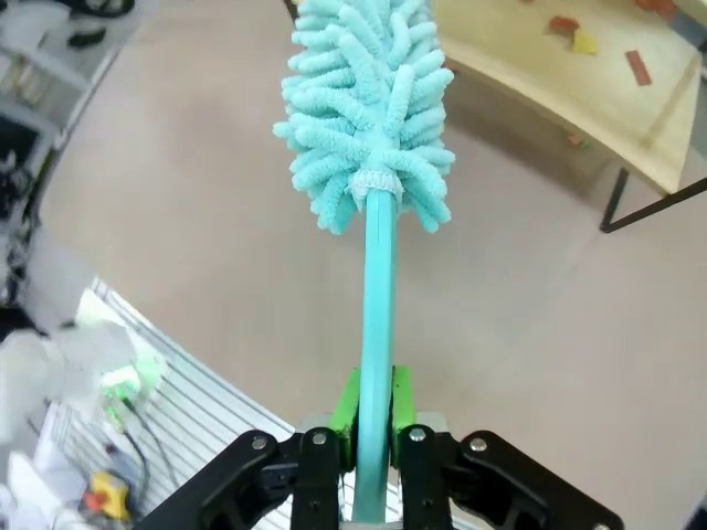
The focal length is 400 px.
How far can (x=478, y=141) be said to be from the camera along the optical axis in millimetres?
433

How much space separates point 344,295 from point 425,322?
99mm

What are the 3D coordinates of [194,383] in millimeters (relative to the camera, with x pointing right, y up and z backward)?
(-260, -188, -661)

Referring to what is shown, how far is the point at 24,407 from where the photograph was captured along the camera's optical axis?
403 mm

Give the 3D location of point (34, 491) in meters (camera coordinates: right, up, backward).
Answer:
(-0.667, -0.467, -0.590)

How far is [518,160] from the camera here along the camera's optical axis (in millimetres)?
420

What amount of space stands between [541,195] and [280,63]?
1.260ft

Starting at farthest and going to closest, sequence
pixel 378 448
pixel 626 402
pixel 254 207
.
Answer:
pixel 254 207 → pixel 626 402 → pixel 378 448

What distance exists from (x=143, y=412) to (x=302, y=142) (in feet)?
2.398

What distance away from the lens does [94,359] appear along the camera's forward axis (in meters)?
0.580

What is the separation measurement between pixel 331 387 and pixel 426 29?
0.406 meters

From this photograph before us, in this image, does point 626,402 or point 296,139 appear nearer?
point 296,139

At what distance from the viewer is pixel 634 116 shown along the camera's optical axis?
0.792ft

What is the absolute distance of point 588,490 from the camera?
1.228 ft

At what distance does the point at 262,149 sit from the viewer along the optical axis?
50.5 centimetres

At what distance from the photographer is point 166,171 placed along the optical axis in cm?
54.6

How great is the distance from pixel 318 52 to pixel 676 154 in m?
0.292

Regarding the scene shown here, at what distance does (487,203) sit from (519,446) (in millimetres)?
280

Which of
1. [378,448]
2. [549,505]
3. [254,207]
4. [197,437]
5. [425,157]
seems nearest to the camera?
[549,505]

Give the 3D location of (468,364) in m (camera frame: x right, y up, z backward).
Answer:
(0.140, -0.098, -0.426)

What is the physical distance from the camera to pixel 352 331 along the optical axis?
463mm

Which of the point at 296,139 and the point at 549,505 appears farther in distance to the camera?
the point at 296,139

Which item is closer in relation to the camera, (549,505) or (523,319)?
(549,505)
